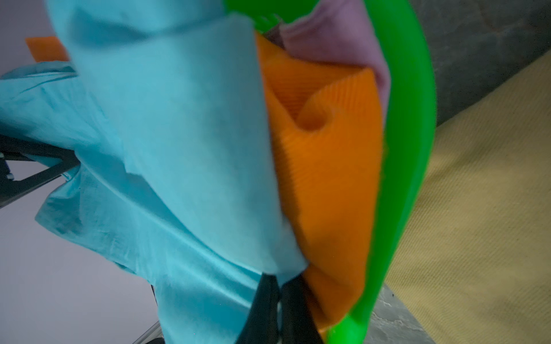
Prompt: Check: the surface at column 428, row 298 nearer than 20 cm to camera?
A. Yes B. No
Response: A. Yes

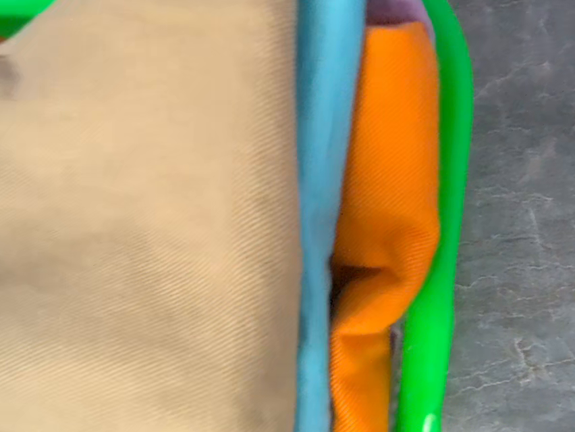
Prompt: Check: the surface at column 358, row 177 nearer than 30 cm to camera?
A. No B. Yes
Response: B. Yes

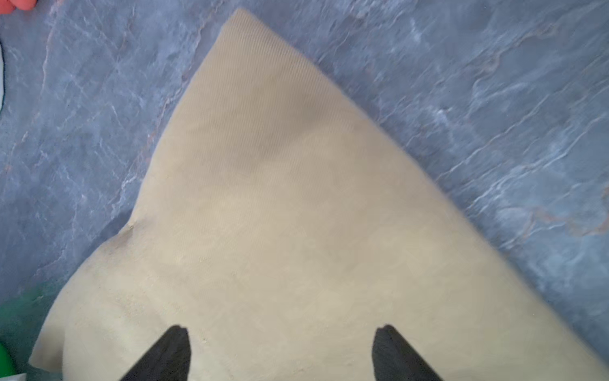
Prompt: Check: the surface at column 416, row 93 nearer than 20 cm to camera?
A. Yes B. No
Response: A. Yes

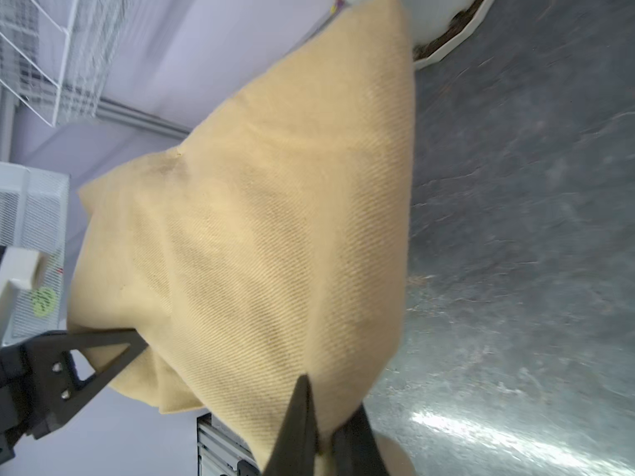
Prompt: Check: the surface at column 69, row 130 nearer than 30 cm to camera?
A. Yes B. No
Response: B. No

